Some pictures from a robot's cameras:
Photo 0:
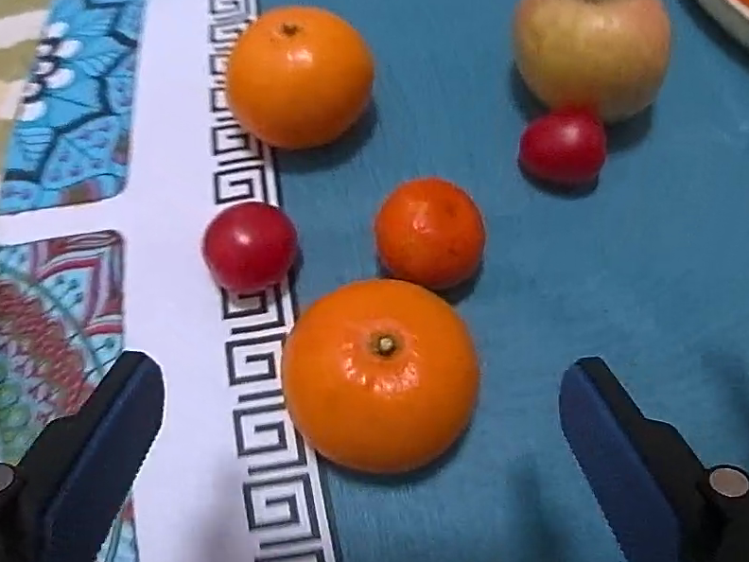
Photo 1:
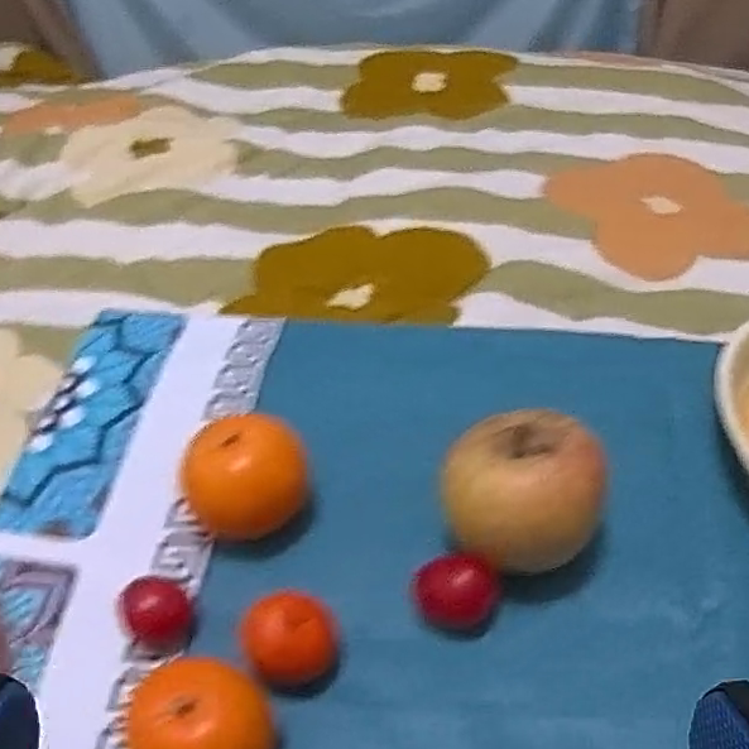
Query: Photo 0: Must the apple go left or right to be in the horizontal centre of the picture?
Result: left
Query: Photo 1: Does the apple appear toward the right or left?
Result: right
